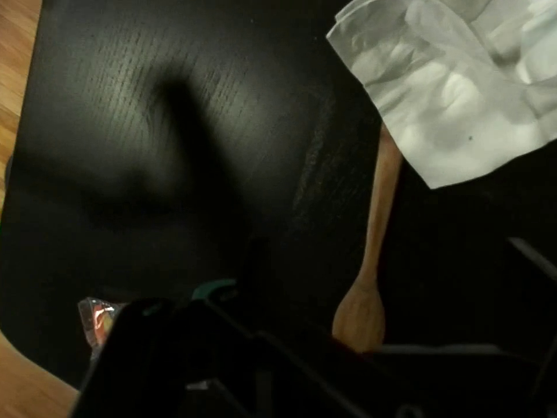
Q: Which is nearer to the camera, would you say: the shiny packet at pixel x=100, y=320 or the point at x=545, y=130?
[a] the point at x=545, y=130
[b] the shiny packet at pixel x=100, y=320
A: a
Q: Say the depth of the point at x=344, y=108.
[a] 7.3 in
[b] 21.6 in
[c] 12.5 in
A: c
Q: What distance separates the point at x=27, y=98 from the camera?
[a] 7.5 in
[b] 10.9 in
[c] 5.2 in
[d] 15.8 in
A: d
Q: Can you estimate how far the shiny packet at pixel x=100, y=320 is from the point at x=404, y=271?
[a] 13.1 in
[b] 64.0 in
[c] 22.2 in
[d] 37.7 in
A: a
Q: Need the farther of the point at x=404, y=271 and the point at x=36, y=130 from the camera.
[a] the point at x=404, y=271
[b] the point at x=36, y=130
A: b
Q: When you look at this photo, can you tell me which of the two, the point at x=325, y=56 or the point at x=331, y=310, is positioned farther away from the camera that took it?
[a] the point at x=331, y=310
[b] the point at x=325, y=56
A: a
